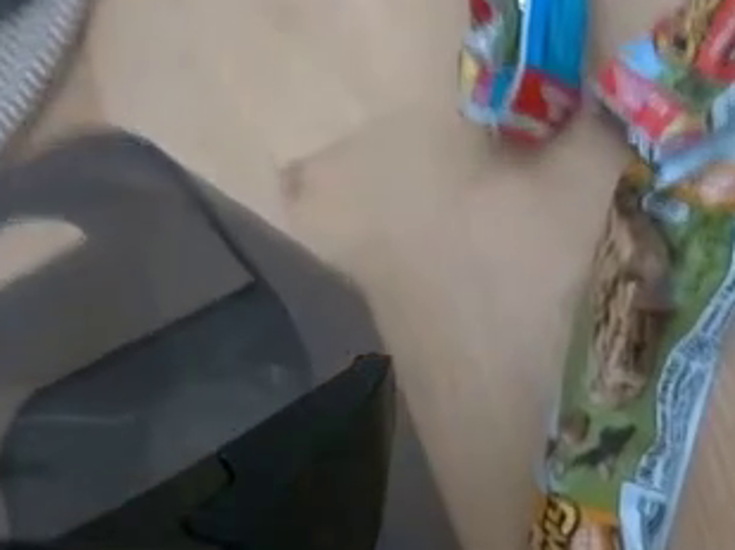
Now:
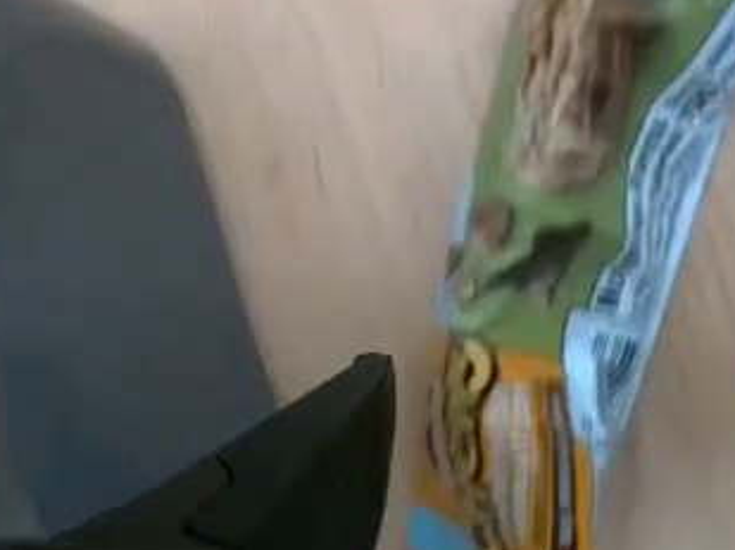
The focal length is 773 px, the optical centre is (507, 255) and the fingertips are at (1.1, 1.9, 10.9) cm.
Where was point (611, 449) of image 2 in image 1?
out of view
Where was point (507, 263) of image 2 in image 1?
[584, 450]
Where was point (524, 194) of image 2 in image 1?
[594, 408]
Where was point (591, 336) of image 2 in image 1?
[636, 498]
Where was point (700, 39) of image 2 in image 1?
[698, 313]
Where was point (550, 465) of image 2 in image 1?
out of view
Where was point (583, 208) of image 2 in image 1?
[630, 417]
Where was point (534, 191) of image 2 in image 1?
[600, 407]
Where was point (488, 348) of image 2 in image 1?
[573, 504]
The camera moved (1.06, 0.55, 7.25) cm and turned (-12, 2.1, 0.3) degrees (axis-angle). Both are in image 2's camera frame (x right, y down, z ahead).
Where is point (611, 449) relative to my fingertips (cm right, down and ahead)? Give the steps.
Same point in image 1: out of view, so can't triangulate
Depth ≈ 12.5 cm
Right of the camera = (x - centre x) * depth / focal length = (611 - 507) * 12.5 / 773 = 1.7 cm
Down from the camera = (y - centre y) * depth / focal length = (449 - 255) * 12.5 / 773 = 3.1 cm
Offset = (right, down, depth) - fingertips = (1.7, 3.1, 12.5) - (1.1, 1.9, 10.9) = (0.6, 1.2, 1.6) cm
Between the fingers? maybe
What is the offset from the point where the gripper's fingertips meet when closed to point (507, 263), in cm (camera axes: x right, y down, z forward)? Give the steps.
Same point in image 1: (584, 450)
Lens distortion: small
With the camera's turn undone = (584, 450) rotated by (12, -2.1, -0.3) degrees = (554, 283)
Shift in x = 554 - 507 = 47 px
Pixels from centre = 554 - 507 = 47 px
Depth = (focal length * move right - pixels from centre * move ahead) / shift = (773 * 1.06 - 47 * 7.25) / 47 = (819.38 - 340.75) / 47 = 478.63 / 47 = 10.2 cm
Right of the camera = (x - centre x) * depth / focal length = (507 - 507) * 10.2 / 773 = 0.0 cm
Down from the camera = (y - centre y) * depth / focal length = (263 - 255) * 10.2 / 773 = 0.1 cm
Offset = (right, down, depth) - fingertips = (0.0, 0.1, 10.2) - (1.1, 1.9, 10.9) = (-1.1, -1.8, -0.7) cm
Between the fingers? no
